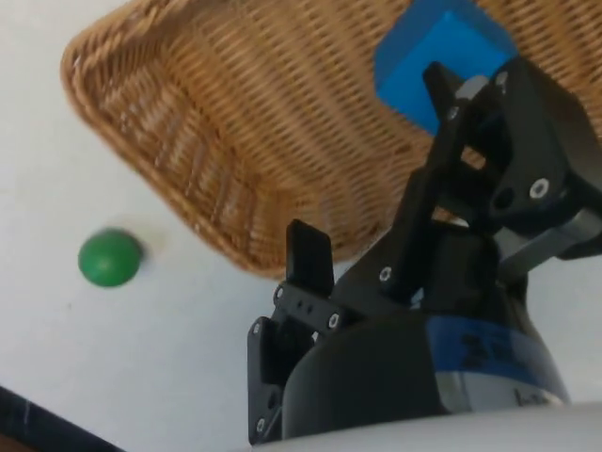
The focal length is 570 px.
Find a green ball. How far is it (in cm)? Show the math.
Location: (110, 259)
Endpoints: (92, 284), (128, 230)
Apparent span = √((128 - 92)² + (284 - 230)²) = 65 px
Real span ≈ 4.9 cm
Distance from the camera = focal length × real span / apparent span = 570 × 4.9 / 65 = 43.0 cm
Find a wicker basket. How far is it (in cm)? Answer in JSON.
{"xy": [235, 142], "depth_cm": 36.3}
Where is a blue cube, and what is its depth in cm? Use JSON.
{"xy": [439, 57], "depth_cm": 25.5}
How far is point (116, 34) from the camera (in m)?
0.272
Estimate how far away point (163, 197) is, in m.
0.335
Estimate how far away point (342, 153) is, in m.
0.362
